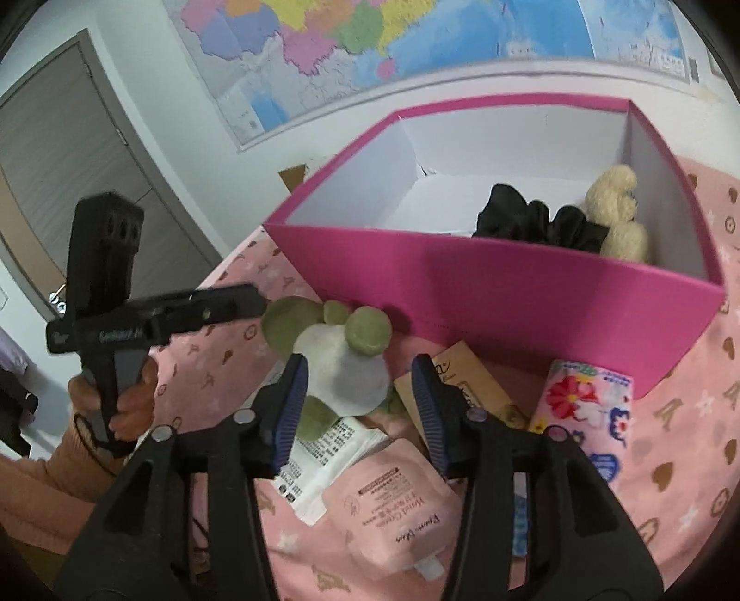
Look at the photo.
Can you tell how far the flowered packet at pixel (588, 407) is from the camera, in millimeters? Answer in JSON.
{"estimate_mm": 91}
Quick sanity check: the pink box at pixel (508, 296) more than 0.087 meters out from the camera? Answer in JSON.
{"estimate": true}
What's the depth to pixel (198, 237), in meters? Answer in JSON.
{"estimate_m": 1.172}
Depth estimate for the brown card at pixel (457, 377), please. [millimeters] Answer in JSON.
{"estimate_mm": 153}
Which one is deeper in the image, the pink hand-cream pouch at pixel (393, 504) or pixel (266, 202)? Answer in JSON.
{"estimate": "pixel (266, 202)"}
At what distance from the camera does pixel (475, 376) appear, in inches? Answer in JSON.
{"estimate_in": 5.8}
